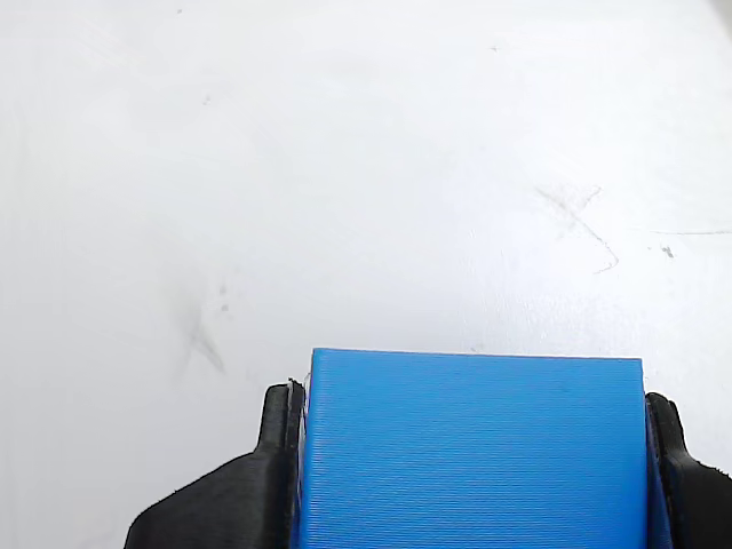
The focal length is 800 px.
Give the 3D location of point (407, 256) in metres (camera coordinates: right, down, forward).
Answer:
(0.005, -0.005, 0.193)

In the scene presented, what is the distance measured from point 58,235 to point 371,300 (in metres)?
0.097

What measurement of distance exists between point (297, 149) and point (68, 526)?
0.118 metres

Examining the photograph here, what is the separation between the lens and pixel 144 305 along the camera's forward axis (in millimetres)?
198

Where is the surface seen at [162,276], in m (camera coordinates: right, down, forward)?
(-0.059, 0.000, 0.201)

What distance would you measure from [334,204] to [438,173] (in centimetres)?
2.8

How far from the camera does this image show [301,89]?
0.220 metres

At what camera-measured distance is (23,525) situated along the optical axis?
174 mm

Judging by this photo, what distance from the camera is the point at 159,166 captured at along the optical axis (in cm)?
21.6

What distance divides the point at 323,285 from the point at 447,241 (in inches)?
1.26

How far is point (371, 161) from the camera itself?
0.206m

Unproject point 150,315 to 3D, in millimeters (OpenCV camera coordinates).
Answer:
(-61, 10, 196)

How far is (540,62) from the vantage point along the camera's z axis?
0.702 feet

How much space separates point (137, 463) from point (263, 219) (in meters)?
0.071

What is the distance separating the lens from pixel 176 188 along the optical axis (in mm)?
212

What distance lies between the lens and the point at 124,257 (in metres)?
0.205

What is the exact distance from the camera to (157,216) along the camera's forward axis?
0.209m

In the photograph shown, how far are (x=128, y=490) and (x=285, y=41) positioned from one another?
13.9 cm
